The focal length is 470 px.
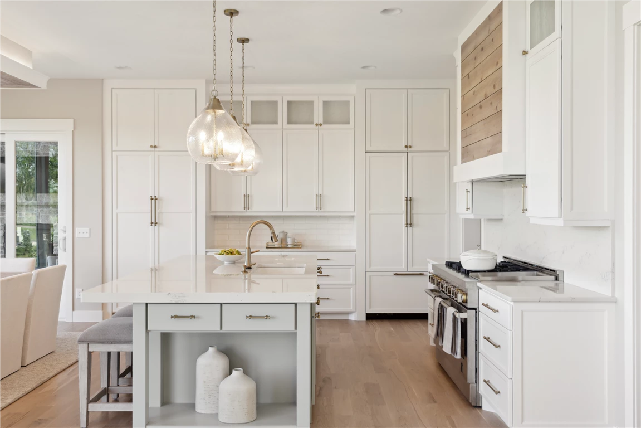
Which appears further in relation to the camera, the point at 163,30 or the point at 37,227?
the point at 37,227

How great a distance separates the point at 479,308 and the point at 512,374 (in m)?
0.54

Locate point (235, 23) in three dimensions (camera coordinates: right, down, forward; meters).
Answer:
(-0.70, -1.56, 3.82)

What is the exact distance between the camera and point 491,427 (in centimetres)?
277

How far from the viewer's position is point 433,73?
208 inches

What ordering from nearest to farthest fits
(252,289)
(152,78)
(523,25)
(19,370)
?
(252,289) < (523,25) < (19,370) < (152,78)

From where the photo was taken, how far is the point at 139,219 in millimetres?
5492

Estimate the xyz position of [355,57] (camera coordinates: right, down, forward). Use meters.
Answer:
(0.35, -1.57, 4.69)

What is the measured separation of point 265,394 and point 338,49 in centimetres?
317

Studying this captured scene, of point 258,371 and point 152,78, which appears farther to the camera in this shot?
point 152,78

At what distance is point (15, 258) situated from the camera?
4.53 meters

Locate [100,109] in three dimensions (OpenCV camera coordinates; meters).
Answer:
(-2.57, -1.22, 5.46)

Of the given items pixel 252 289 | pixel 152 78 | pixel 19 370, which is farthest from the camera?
pixel 152 78

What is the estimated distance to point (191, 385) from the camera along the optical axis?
2.79 metres

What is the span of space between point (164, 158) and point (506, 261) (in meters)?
3.88

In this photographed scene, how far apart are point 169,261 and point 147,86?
2.67m

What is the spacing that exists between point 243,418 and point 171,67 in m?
3.84

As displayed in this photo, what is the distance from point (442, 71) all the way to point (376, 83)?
76cm

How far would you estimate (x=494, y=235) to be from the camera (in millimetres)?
4227

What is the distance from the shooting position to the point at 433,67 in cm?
508

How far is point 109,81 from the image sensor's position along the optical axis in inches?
215

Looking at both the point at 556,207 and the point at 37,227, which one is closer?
the point at 556,207

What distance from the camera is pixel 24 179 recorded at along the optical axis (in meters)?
5.44
